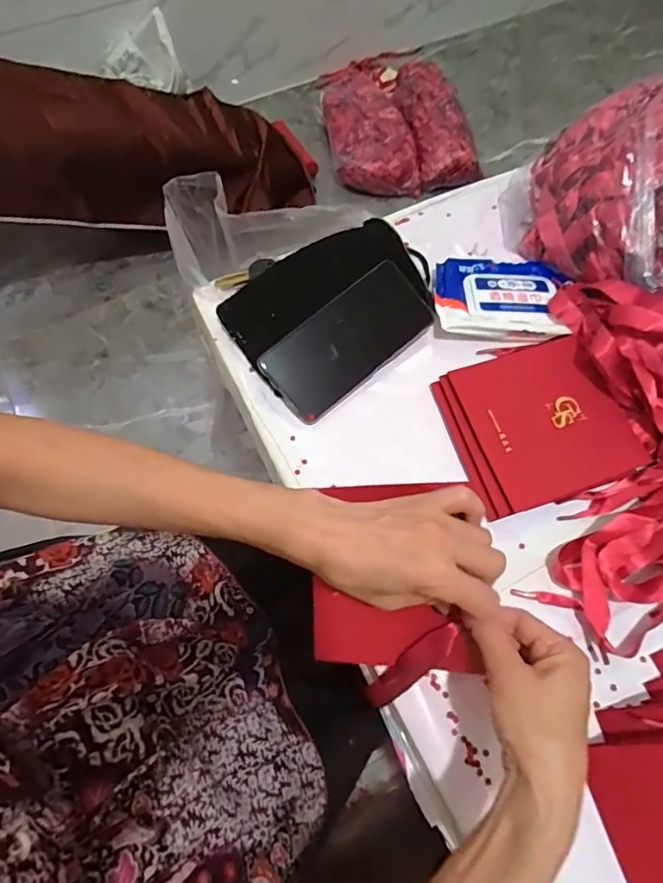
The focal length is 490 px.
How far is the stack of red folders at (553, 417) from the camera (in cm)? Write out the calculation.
Endpoints: (461, 466), (616, 403)
Actual size ≈ 15.3 cm
Size in the image = √((616 − 461)² + (466 − 403)²) = 167 px
Depth = focal length × actual size / size in the image = 490 × 15.3 / 167 = 44.9 cm
